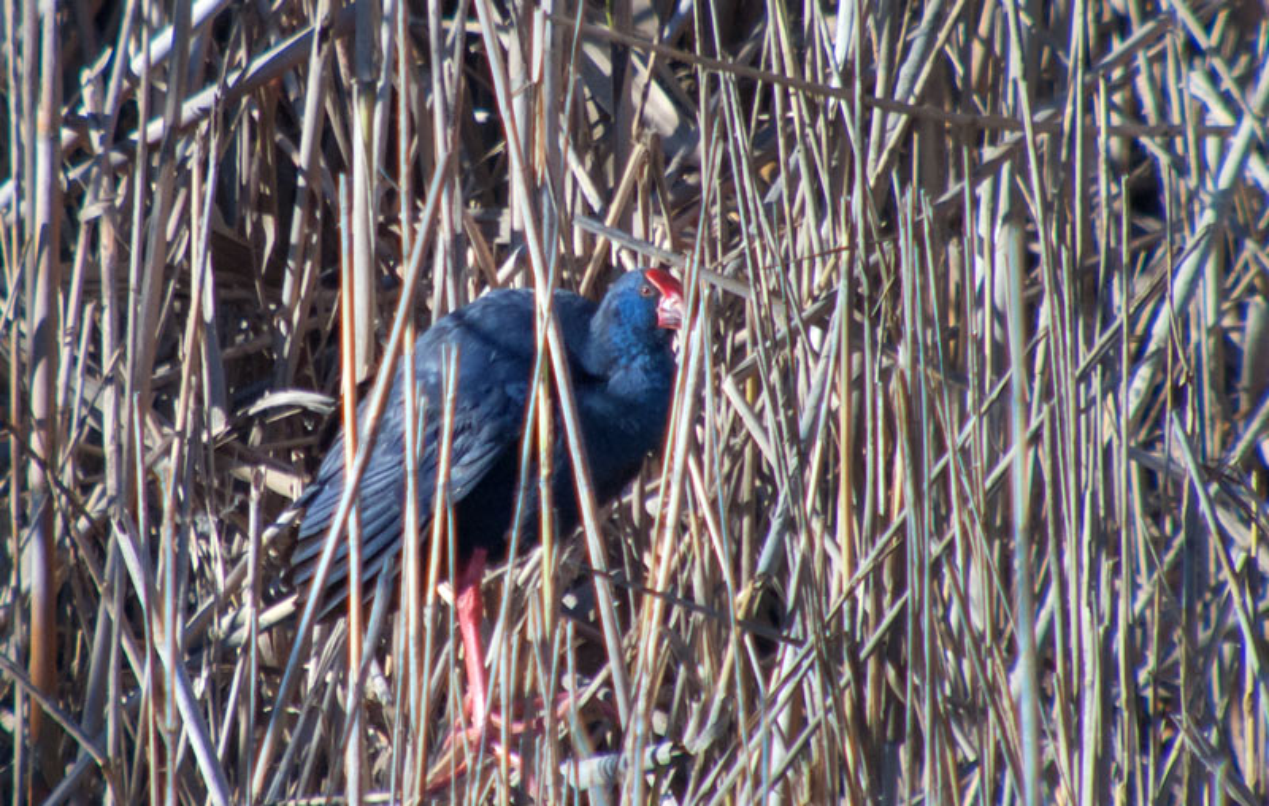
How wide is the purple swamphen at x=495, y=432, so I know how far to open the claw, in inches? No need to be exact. 7
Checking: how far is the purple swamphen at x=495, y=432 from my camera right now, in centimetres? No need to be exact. 134
